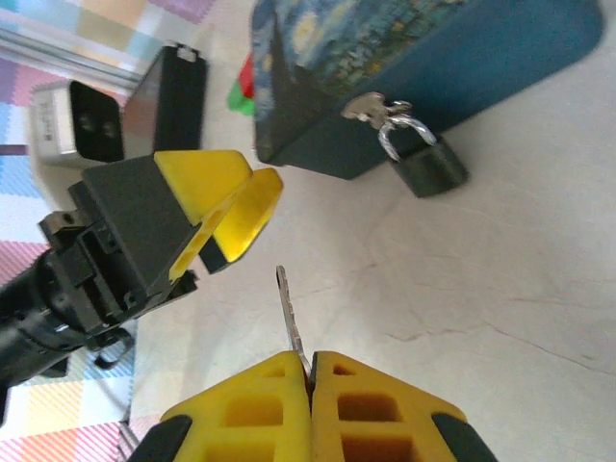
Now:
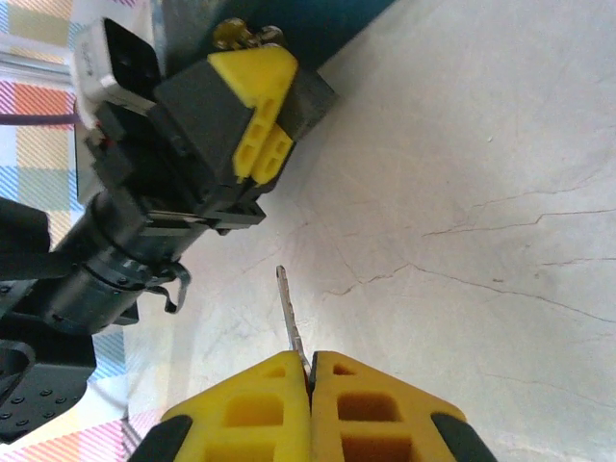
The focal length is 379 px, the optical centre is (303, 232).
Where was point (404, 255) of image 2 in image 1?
[483, 315]
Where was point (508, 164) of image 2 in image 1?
[612, 248]
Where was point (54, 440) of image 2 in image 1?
[52, 434]
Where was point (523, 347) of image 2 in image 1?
[613, 429]
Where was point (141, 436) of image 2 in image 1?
[138, 439]
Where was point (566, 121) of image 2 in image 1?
out of view
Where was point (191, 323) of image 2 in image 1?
[220, 339]
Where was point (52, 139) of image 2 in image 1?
hidden
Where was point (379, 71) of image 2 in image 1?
[475, 136]
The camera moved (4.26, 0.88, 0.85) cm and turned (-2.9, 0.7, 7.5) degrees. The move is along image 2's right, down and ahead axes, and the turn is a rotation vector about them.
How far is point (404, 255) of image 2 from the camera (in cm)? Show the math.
Match in image 1: (483, 315)
Lens distortion: small
With the camera's turn undone = (483, 315) rotated by (2.9, -0.7, -7.5) degrees = (484, 271)
Disparity in x = 484 - 404 = 80 px
Pixels from centre = 484 - 303 = 181 px
Depth = (focal length * move right - pixels from centre * move ahead) / disparity = (379 * 4.26 - 181 * 0.85) / 80 = (1614.54 - 153.85) / 80 = 1460.69 / 80 = 18.3 cm
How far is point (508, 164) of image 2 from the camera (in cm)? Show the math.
Match in image 1: (612, 248)
Lens distortion: small
With the camera's turn undone = (612, 248) rotated by (2.9, -0.7, -7.5) degrees = (603, 189)
Disparity in x = 603 - 508 = 95 px
Pixels from centre = 603 - 303 = 300 px
Depth = (focal length * move right - pixels from centre * move ahead) / disparity = (379 * 4.26 - 300 * 0.85) / 95 = (1614.54 - 255) / 95 = 1359.54 / 95 = 14.3 cm
